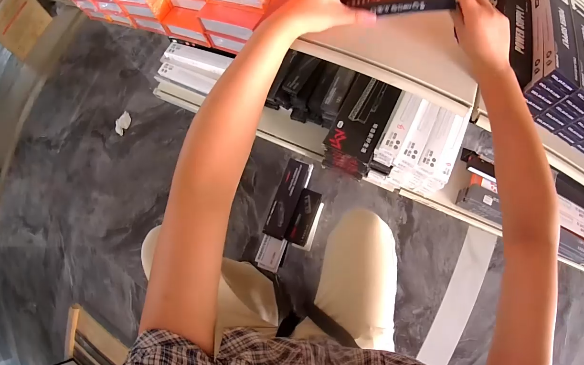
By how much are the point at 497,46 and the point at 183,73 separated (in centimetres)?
87.2

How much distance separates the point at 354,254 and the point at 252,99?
39.8 cm

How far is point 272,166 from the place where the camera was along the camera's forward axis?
38.14 inches

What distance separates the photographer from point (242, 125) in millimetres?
315

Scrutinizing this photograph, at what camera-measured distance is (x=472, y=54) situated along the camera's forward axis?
26.8cm

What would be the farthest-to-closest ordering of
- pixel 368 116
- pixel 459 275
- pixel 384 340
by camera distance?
1. pixel 459 275
2. pixel 368 116
3. pixel 384 340

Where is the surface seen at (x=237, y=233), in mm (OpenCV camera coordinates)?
(-188, 172, 975)

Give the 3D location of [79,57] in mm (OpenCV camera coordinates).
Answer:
(-1309, -699, 1289)

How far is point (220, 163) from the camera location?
0.303 meters

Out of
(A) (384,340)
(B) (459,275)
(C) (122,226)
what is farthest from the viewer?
(C) (122,226)

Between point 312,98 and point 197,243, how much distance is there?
575 millimetres

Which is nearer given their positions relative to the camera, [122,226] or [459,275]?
[459,275]

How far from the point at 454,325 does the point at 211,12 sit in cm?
108.6

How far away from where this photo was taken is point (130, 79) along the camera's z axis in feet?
3.822

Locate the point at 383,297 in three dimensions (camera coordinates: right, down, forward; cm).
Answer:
(18.9, 25.0, 57.3)

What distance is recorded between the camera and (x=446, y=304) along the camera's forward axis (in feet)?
2.687

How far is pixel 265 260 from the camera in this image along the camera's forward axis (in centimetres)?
78.7

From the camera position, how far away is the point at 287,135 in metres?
0.871

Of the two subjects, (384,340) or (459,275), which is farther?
(459,275)

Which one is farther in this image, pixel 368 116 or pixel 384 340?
pixel 368 116

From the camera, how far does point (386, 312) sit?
57.2 cm

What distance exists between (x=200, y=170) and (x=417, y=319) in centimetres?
86.4

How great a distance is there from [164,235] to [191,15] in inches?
14.09
